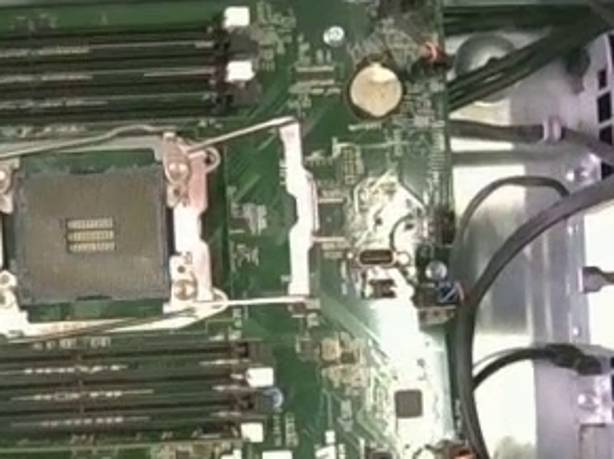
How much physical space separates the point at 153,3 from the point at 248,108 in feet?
0.18

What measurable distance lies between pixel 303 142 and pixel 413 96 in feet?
0.16

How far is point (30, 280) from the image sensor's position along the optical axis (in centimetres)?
30.9

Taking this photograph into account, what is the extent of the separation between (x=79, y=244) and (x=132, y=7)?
95 mm

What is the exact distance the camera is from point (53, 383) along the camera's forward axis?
0.31 m

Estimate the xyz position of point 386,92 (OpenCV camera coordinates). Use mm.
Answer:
(29, -53, 341)

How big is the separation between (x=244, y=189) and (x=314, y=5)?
78mm

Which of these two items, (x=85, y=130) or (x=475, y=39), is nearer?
(x=85, y=130)

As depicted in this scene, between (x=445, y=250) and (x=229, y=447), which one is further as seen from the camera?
(x=445, y=250)

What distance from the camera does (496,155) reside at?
1.207 feet

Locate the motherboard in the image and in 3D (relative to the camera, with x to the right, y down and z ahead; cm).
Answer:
[331,303], at (0.9, 2.9, 33.3)

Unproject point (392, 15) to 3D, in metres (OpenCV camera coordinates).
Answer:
(0.032, -0.083, 0.347)

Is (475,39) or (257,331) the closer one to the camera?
(257,331)

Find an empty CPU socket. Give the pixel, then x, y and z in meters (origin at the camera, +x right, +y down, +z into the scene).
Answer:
[87, 227], at (-0.084, -0.001, 0.315)

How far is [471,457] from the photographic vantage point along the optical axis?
31.9cm

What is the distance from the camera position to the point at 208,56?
1.075ft

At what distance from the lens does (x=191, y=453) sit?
316mm

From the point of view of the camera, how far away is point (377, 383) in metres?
0.33

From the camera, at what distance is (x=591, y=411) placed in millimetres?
362
